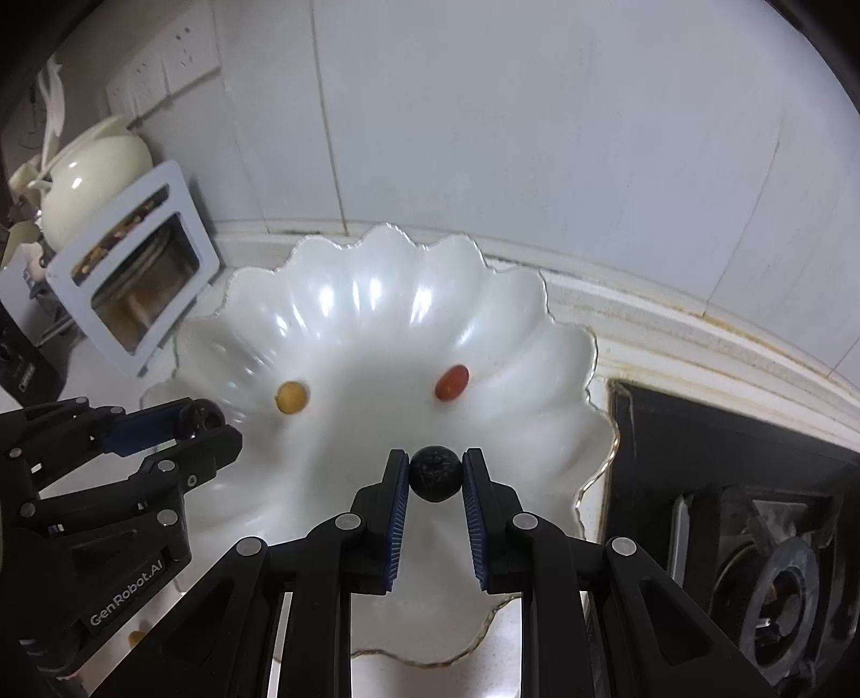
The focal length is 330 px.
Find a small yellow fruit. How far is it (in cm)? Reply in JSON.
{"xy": [291, 398], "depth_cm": 20.9}
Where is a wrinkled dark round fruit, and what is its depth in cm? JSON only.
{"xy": [434, 469], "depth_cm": 11.0}
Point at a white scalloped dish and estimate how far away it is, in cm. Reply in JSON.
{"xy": [368, 321], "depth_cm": 25.8}
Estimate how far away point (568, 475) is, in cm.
15.5
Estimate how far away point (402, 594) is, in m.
0.138
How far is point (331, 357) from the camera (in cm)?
24.9
